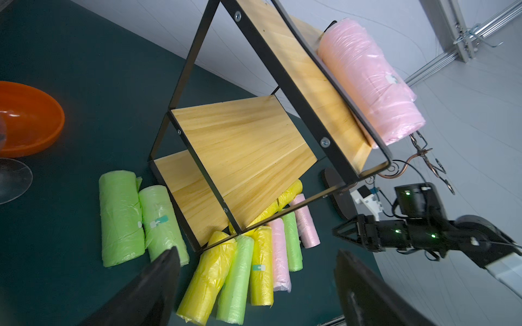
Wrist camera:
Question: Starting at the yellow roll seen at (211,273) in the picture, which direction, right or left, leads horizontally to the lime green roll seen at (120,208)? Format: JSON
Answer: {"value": "left"}

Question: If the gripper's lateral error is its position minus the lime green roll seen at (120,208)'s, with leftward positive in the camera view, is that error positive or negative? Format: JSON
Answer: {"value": "negative"}

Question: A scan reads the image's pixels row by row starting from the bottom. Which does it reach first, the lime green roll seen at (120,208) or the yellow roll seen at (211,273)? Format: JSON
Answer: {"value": "the yellow roll"}

